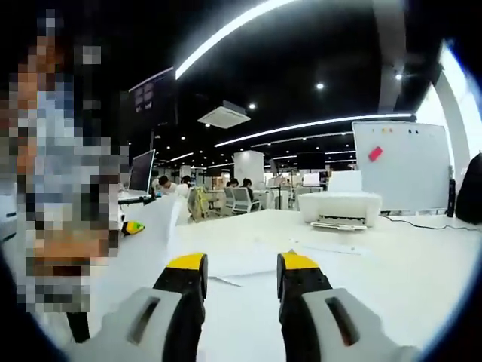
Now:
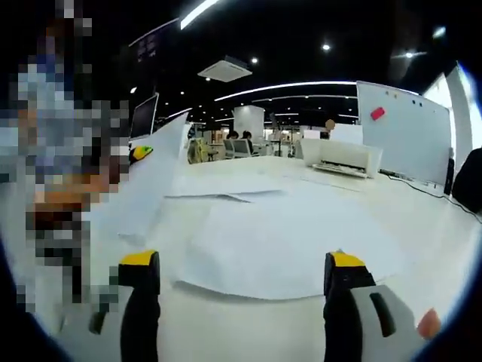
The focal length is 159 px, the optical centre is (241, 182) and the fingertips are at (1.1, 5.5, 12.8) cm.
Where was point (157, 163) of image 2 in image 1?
[148, 243]
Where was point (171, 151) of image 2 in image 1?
[160, 234]
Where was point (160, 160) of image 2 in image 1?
[151, 241]
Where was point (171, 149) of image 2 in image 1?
[160, 233]
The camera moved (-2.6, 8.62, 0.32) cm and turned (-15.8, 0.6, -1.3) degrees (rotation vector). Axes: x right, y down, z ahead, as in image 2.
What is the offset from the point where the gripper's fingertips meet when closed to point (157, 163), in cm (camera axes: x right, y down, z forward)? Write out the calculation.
In image 1: (148, 243)
Lens distortion: too large to triangulate
Depth by eye ≈ 29.1 cm
Right of the camera ≈ -17.2 cm
Down from the camera ≈ -4.0 cm
Offset = (right, down, depth) − fingertips = (-17.2, -4.0, 29.1) − (1.1, 5.5, 12.8) = (-18.3, -9.5, 16.3) cm
Between the fingers? no
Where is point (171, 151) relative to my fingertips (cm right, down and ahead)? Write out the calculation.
In image 1: (160, 234)
Lens distortion: too large to triangulate
Depth by eye ≈ 29.7 cm
Right of the camera ≈ -14.4 cm
Down from the camera ≈ -6.5 cm
Offset = (right, down, depth) − fingertips = (-14.4, -6.5, 29.7) − (1.1, 5.5, 12.8) = (-15.5, -12.0, 16.9) cm
Between the fingers? no
